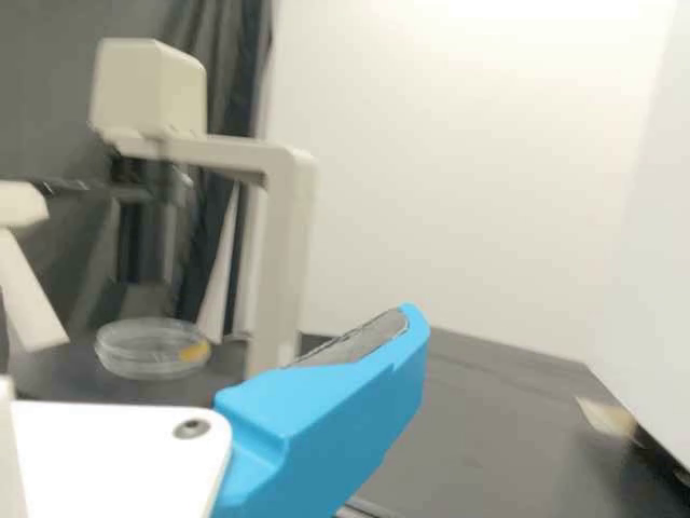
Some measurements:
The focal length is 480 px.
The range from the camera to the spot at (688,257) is 34.5 centimetres.
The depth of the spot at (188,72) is 35.1 centimetres.
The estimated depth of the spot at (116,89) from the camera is 33.7 centimetres.
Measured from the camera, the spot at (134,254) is 38.4 centimetres away.
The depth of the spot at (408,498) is 30.4 centimetres.
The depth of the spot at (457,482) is 32.8 centimetres.
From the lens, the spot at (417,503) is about 30.0 centimetres away.
